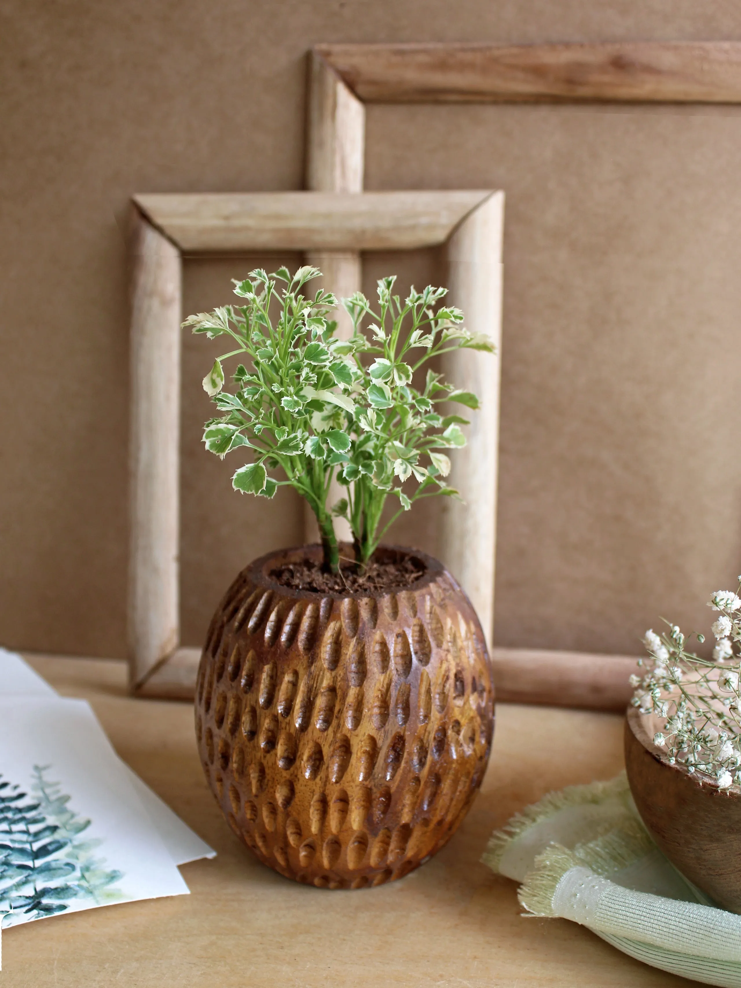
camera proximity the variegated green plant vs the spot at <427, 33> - The variegated green plant
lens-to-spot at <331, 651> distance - 0.459 m
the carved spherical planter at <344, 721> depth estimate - 0.454 m
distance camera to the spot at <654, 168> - 0.586 m
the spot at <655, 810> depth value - 0.455 m
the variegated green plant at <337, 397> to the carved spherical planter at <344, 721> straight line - 0.113 m
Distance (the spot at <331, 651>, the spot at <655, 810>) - 0.126 m
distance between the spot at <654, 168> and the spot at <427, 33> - 0.120 m
